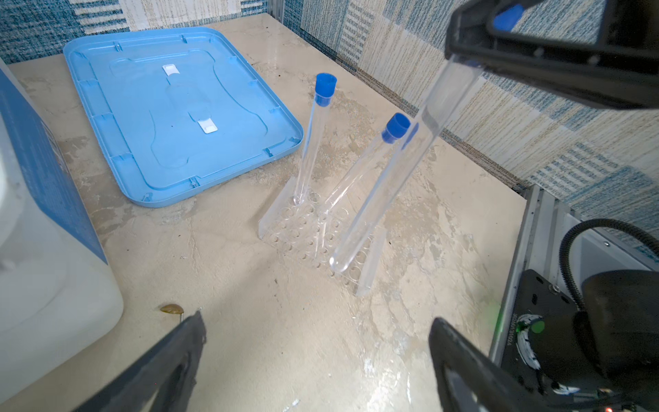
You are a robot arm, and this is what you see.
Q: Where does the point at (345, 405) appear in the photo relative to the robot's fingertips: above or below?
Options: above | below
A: below
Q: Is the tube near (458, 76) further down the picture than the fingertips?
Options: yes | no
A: no
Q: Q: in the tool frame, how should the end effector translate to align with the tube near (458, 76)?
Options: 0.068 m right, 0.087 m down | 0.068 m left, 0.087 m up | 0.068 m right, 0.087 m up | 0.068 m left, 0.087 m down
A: 0.068 m right, 0.087 m up
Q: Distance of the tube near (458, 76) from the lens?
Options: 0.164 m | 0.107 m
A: 0.107 m
